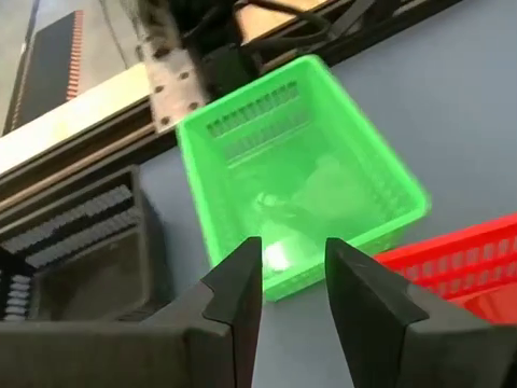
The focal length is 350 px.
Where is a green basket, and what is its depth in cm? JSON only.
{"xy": [298, 177], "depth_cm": 27.1}
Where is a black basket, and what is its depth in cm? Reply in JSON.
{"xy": [69, 265], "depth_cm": 29.9}
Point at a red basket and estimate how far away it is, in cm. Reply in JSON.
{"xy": [514, 267], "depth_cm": 17.8}
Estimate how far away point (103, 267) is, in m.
0.286
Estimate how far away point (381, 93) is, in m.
0.293
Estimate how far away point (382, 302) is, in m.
0.066
